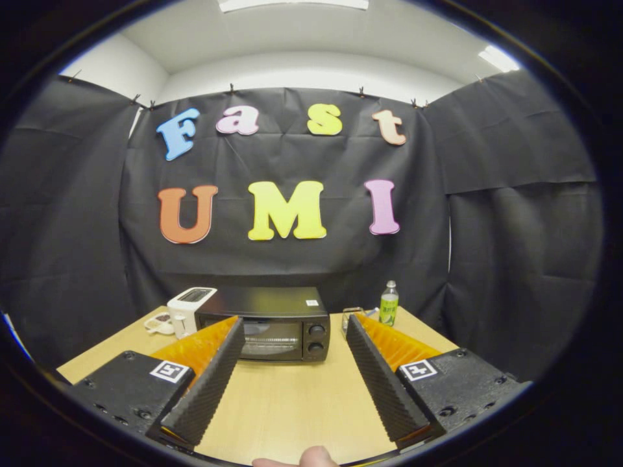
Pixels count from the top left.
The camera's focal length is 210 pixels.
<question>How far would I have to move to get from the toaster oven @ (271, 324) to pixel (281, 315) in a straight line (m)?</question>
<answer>Straight line: 0.037 meters.</answer>
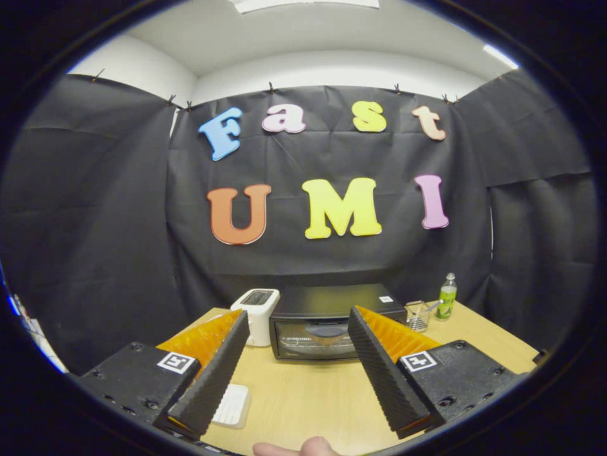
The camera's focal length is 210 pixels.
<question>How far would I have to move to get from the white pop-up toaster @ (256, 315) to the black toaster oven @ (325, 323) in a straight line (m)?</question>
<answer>Straight line: 0.213 meters.</answer>
